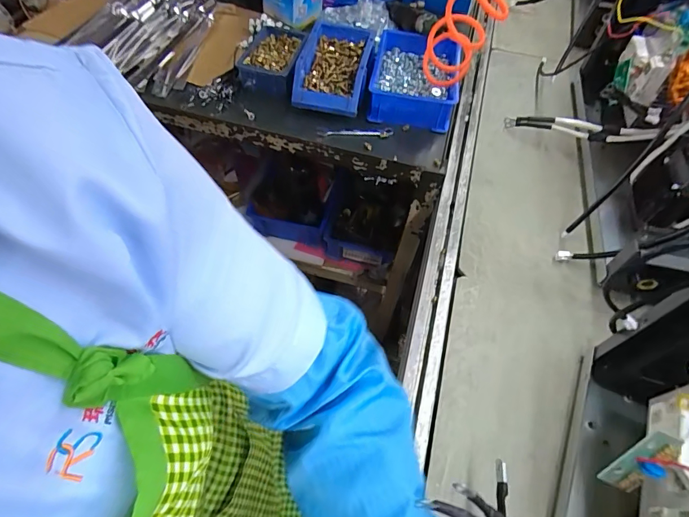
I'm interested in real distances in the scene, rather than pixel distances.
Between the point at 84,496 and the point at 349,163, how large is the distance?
1.914ft

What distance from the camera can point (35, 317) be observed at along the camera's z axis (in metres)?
0.166

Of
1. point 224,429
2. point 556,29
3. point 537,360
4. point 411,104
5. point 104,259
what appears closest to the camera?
point 104,259

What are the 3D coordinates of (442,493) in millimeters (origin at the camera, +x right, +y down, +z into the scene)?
(99, 239, 412)

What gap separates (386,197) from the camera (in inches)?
43.37

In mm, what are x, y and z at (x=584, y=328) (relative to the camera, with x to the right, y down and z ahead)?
(315, 91, 531)

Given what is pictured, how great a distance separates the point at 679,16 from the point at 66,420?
0.870 m

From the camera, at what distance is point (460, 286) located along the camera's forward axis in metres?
0.559

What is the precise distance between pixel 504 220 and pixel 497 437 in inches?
12.61

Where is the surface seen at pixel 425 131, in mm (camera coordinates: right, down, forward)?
(142, -223, 709)

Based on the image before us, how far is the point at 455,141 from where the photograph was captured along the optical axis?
0.726 meters

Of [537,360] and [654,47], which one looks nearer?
[537,360]

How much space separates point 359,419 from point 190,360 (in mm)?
117

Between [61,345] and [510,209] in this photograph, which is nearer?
[61,345]

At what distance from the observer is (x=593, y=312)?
0.548 meters

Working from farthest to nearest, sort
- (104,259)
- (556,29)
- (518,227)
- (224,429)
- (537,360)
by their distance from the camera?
(556,29)
(518,227)
(537,360)
(224,429)
(104,259)

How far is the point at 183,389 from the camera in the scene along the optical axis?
248mm

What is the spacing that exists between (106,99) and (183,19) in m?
0.825

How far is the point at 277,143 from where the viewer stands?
69.4 cm

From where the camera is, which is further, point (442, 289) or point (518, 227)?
point (518, 227)

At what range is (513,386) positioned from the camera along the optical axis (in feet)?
1.593

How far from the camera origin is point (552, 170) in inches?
27.79

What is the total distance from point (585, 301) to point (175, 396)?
533mm
